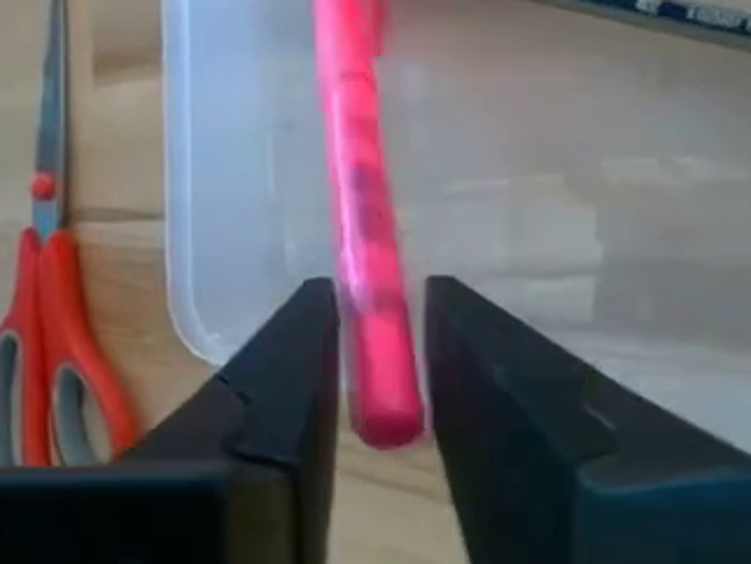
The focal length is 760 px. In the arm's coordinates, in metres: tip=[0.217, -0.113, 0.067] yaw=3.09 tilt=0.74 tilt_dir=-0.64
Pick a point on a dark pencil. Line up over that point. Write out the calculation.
Dark pencil: pixel (724, 17)
Going straight down, the gripper lands at: (393, 309)
Offset right in the image ≈ 0.030 m
Offset up in the image ≈ 0.054 m
Image right, in the arm's axes = (cos(yaw), sin(yaw)) = (cos(3.09), sin(3.09)) = (-0.999, 0.052)
Image up, in the arm's axes = (-sin(yaw), cos(yaw)) = (-0.052, -0.999)
Move = offset right × image right + offset up × image up = 0.030 × (-0.999, 0.052) + 0.054 × (-0.052, -0.999) = (-0.033, -0.052) m
Goal = tip + move = (0.217, -0.113) + (-0.033, -0.052) = (0.184, -0.165) m
Length of the move = √((-0.033)² + (-0.052)²) = 0.062 m
Lined up to begin with (within 0.02 m)? 0.062 ≥ 0.02, so no
